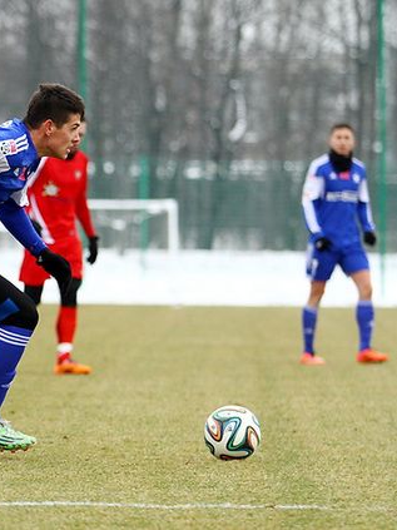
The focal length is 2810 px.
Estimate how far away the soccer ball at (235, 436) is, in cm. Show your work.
Endpoints: (203, 432), (261, 432)
Real size ~ 26.0 cm
Apparent size = 261 - 203 = 58 px
Depth = focal length * real size / apparent size = 2810 * 26.0 / 58 = 1259.7 cm
